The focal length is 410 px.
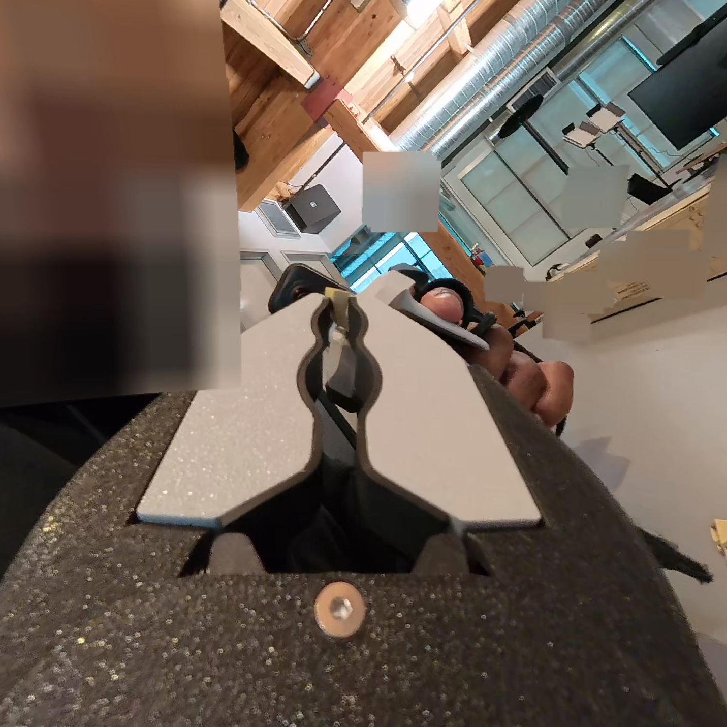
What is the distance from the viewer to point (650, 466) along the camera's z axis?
23.2 centimetres

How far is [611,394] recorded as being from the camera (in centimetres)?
34.0

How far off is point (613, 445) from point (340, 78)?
12.061 ft

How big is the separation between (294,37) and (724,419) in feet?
12.761

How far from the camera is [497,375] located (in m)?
0.216

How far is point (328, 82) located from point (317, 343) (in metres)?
3.737

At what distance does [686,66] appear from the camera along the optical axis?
13.335 feet

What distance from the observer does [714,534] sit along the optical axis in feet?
0.537

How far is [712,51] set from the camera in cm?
393.1

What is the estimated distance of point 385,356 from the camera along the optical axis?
9.9 centimetres

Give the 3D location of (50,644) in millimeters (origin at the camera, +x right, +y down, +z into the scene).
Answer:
(-38, 33, 50)

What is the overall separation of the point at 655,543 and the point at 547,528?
0.125m

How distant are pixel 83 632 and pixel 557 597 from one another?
5.9 centimetres

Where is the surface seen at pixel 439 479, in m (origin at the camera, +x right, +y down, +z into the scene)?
(0.013, 0.019, 0.073)

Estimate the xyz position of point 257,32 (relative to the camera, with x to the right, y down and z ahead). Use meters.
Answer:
(-0.676, -2.105, 2.370)

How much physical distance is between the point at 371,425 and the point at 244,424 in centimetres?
2.5

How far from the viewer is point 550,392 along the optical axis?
0.728 feet

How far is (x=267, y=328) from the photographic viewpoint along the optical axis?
0.345 feet
